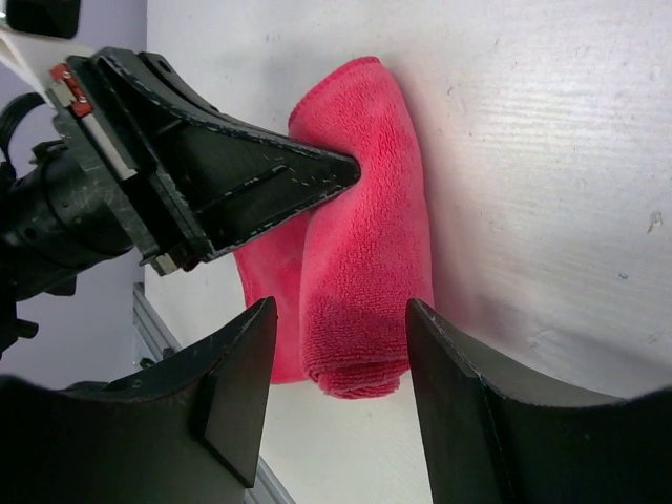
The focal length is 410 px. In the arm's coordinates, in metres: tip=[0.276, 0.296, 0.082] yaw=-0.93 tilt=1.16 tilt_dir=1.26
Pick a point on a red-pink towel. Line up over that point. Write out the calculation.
Red-pink towel: at (341, 268)
Where the gripper would land: (395, 301)
Error right in the image ≈ -0.019 m
Error up in the image ≈ 0.013 m
Image right, in the arm's axes = (cos(yaw), sin(yaw)) = (cos(-0.93), sin(-0.93)) = (0.598, -0.802)
Image up, in the arm's axes = (-sin(yaw), cos(yaw)) = (0.802, 0.598)
Move = error right × image right + error up × image up = -0.019 × (0.598, -0.802) + 0.013 × (0.802, 0.598) = (-0.001, 0.023) m
Goal = tip + move = (0.276, 0.296) + (-0.001, 0.023) = (0.275, 0.319) m
Distance to move = √((-0.001)² + 0.023²) = 0.023 m
Lined up to begin with (within 0.02 m)? 0.023 ≥ 0.02, so no
